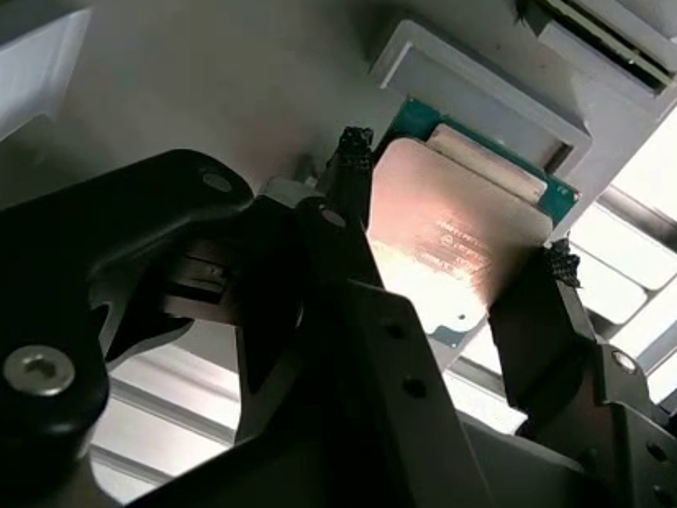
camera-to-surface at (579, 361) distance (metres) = 0.120
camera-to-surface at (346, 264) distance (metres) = 0.101
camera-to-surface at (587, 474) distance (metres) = 0.087
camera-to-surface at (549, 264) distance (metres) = 0.140
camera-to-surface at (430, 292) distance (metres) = 0.152
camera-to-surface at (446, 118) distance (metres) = 0.136
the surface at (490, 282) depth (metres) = 0.150
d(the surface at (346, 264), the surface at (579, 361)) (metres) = 0.052
